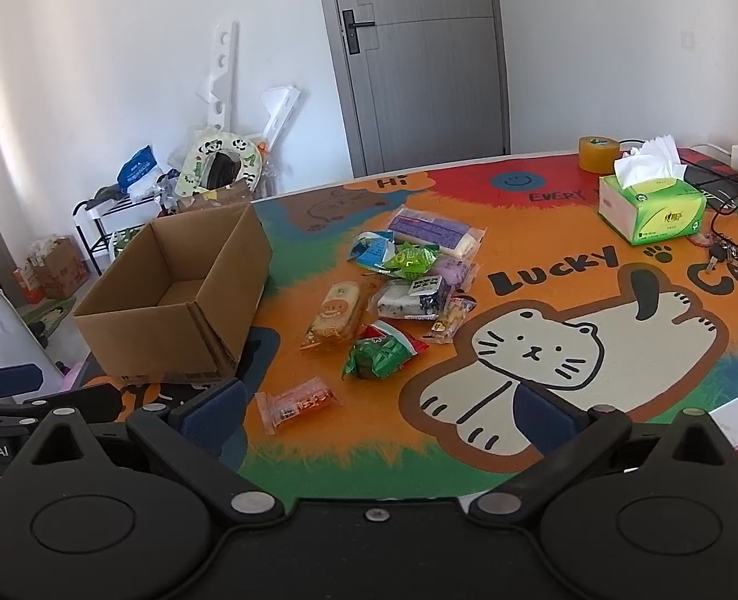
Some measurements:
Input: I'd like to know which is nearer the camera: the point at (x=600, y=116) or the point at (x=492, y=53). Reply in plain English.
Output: Between the point at (x=492, y=53) and the point at (x=600, y=116), the nearer to the camera turns out to be the point at (x=600, y=116).
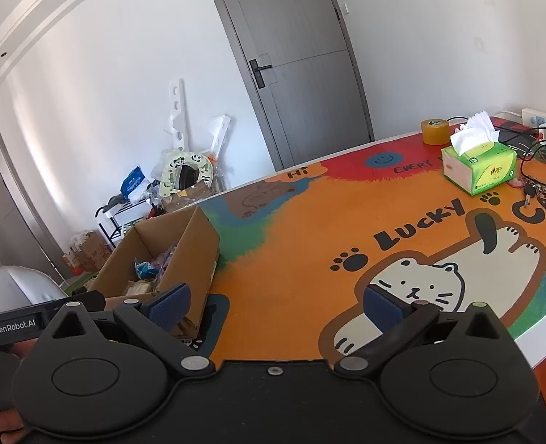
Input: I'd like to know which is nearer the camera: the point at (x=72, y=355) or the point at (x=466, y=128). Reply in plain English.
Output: Between the point at (x=466, y=128) and the point at (x=72, y=355), the nearer to the camera turns out to be the point at (x=72, y=355).
